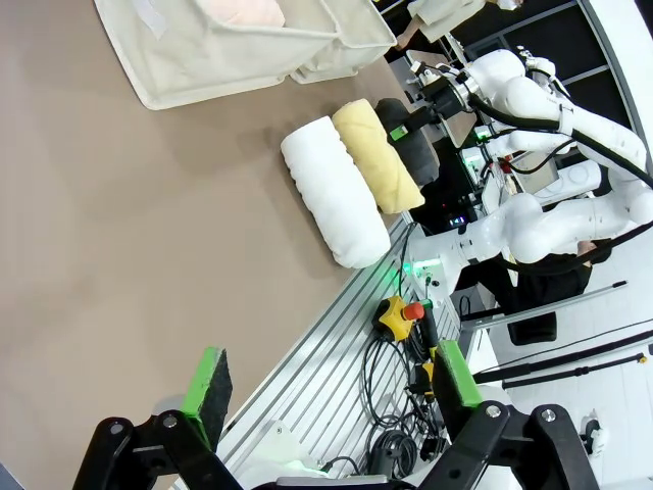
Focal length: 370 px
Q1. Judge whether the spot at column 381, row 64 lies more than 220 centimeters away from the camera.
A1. no

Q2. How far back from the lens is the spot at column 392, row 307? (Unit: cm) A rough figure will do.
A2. I'd estimate 82 centimeters.

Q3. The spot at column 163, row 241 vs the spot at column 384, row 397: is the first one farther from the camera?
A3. no

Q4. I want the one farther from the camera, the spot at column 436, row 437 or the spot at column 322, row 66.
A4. The more distant is the spot at column 436, row 437.

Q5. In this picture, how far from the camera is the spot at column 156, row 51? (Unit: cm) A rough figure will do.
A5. 31 centimeters, roughly.

